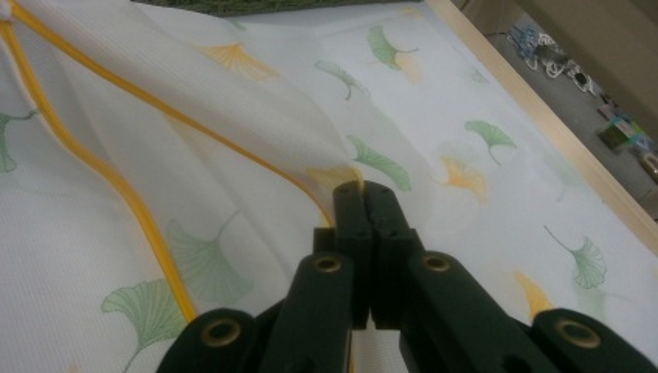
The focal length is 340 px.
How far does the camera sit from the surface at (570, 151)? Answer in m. 0.380
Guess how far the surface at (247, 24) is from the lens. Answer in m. 0.291
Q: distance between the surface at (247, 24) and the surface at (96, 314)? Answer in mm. 244
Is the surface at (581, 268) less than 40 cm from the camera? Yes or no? Yes.
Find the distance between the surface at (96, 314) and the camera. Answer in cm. 15.7
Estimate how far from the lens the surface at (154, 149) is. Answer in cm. 20.1
